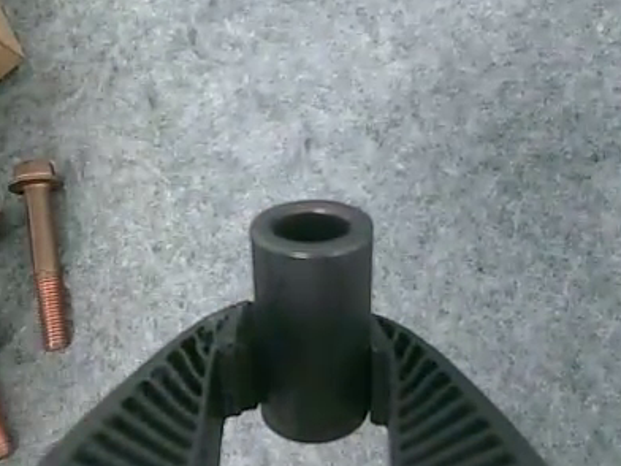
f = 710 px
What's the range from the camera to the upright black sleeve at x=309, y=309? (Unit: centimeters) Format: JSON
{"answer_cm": 11.6}

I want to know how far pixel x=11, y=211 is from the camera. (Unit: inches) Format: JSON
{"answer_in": 12.0}

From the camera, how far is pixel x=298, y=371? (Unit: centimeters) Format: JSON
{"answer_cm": 12.1}

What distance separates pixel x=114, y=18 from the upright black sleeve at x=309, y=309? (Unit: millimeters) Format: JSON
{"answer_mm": 240}

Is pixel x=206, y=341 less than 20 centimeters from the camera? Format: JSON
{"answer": true}

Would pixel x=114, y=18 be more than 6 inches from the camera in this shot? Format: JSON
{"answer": true}

